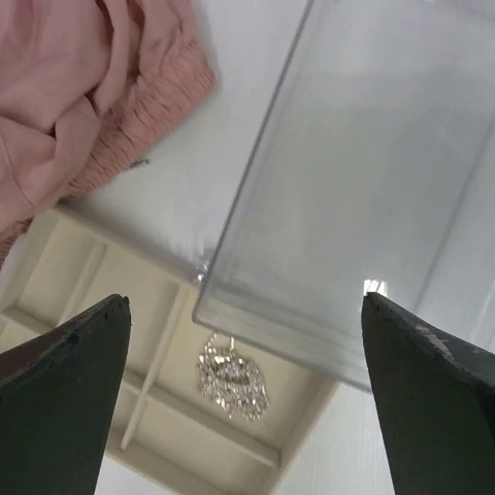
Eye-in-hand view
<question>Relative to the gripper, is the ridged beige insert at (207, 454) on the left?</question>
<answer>Yep.</answer>
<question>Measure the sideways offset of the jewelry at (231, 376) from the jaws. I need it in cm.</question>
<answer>left: 1.0</answer>
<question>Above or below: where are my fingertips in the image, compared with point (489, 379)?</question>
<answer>Above.</answer>
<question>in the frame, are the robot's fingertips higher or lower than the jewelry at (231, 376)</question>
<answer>Higher.</answer>
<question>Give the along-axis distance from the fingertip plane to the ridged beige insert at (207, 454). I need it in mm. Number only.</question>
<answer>8</answer>
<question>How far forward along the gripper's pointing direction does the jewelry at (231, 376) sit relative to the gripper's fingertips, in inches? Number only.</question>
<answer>1.9</answer>
